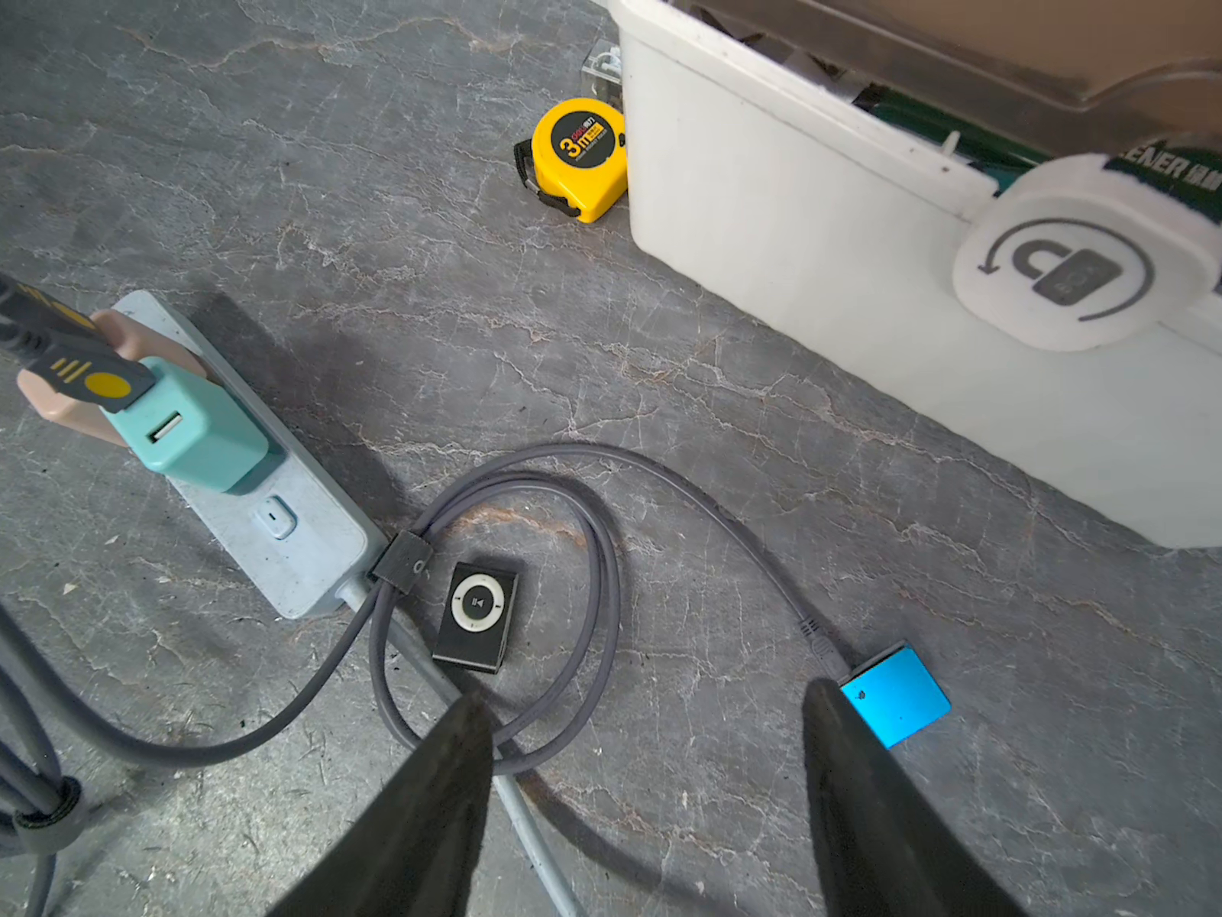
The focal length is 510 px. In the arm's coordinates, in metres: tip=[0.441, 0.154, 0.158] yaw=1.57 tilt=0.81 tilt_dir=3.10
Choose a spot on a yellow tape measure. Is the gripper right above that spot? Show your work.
Yellow tape measure: at (580, 160)
Spot straight below the gripper: (625, 681)
Error right in the image ≈ -0.030 m
Error up in the image ≈ 0.241 m
Image right, in the arm's axes = (cos(yaw), sin(yaw)) = (cos(1.57), sin(1.57)) = (0.001, 1.000)
Image up, in the arm's axes = (-sin(yaw), cos(yaw)) = (-1.000, 0.001)
Move = error right · image right + error up · image up = -0.030 · (0.001, 1.000) + 0.241 · (-1.000, 0.001) = (-0.241, -0.030) m
Goal = tip + move = (0.441, 0.154) + (-0.241, -0.030) = (0.200, 0.124) m
Distance to move = √((-0.241)² + (-0.030)²) = 0.243 m
Lined up (within 0.02 m)? 0.243 ≥ 0.02, so no
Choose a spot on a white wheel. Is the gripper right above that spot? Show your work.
White wheel: at (476, 604)
Spot straight below the gripper: (625, 681)
Error right in the image ≈ -0.066 m
Error up in the image ≈ 0.029 m
Image right, in the arm's axes = (cos(yaw), sin(yaw)) = (cos(1.57), sin(1.57)) = (0.001, 1.000)
Image up, in the arm's axes = (-sin(yaw), cos(yaw)) = (-1.000, 0.001)
Move = error right · image right + error up · image up = -0.066 · (0.001, 1.000) + 0.029 · (-1.000, 0.001) = (-0.029, -0.066) m
Goal = tip + move = (0.441, 0.154) + (-0.029, -0.066) = (0.412, 0.088) m
Distance to move = √((-0.029)² + (-0.066)²) = 0.072 m
Lined up (within 0.02 m)? 0.072 ≥ 0.02, so no
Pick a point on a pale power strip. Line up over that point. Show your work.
Pale power strip: at (296, 547)
Spot straight below the gripper: (625, 681)
Error right in the image ≈ -0.140 m
Error up in the image ≈ 0.048 m
Image right, in the arm's axes = (cos(yaw), sin(yaw)) = (cos(1.57), sin(1.57)) = (0.001, 1.000)
Image up, in the arm's axes = (-sin(yaw), cos(yaw)) = (-1.000, 0.001)
Move = error right · image right + error up · image up = -0.140 · (0.001, 1.000) + 0.048 · (-1.000, 0.001) = (-0.048, -0.140) m
Goal = tip + move = (0.441, 0.154) + (-0.048, -0.140) = (0.393, 0.014) m
Distance to move = √((-0.048)² + (-0.140)²) = 0.148 m
Lined up before the move (within 0.02 m)? 0.148 ≥ 0.02, so no
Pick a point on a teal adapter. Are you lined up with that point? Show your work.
Teal adapter: at (192, 437)
Spot straight below the gripper: (625, 681)
Error right in the image ≈ -0.158 m
Error up in the image ≈ 0.077 m
Image right, in the arm's axes = (cos(yaw), sin(yaw)) = (cos(1.57), sin(1.57)) = (0.001, 1.000)
Image up, in the arm's axes = (-sin(yaw), cos(yaw)) = (-1.000, 0.001)
Move = error right · image right + error up · image up = -0.158 · (0.001, 1.000) + 0.077 · (-1.000, 0.001) = (-0.077, -0.158) m
Goal = tip + move = (0.441, 0.154) + (-0.077, -0.158) = (0.364, -0.004) m
Distance to move = √((-0.077)² + (-0.158)²) = 0.176 m
Lined up (within 0.02 m)? 0.176 ≥ 0.02, so no
